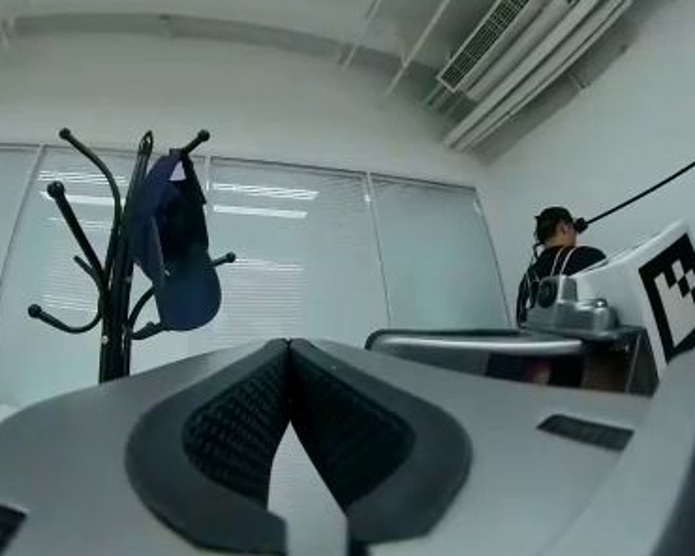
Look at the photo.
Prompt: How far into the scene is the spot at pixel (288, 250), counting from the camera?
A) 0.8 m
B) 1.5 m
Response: B) 1.5 m

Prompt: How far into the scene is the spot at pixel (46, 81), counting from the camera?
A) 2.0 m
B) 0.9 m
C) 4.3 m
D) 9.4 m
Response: B) 0.9 m

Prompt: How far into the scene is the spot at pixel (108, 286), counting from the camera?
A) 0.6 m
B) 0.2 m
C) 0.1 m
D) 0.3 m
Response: D) 0.3 m

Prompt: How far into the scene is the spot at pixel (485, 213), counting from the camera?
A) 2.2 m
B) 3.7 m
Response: A) 2.2 m

